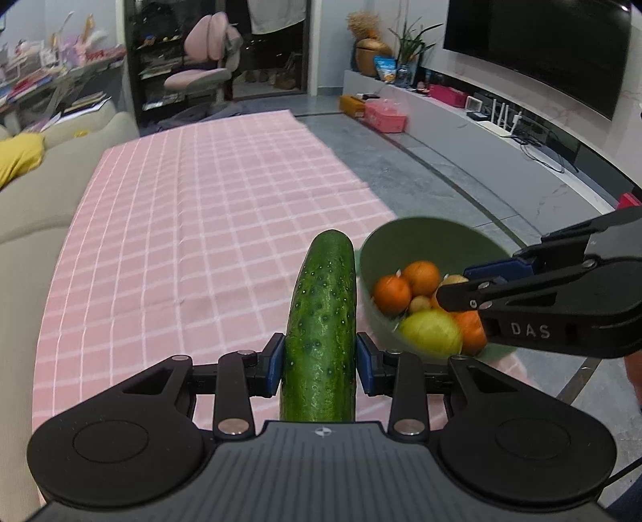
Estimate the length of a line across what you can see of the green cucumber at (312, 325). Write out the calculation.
Real size: about 3.3 cm
Edges: (287, 325), (356, 327)
Apparent size = sqrt((356 - 287)^2 + (327 - 325)^2) = 69 px
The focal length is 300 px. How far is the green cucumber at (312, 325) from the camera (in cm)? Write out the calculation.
Depth = focal length * real size / apparent size = 300 * 3.3 / 69 = 14.3 cm
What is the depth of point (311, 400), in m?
0.111
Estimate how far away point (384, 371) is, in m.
0.103
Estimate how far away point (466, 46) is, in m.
1.329
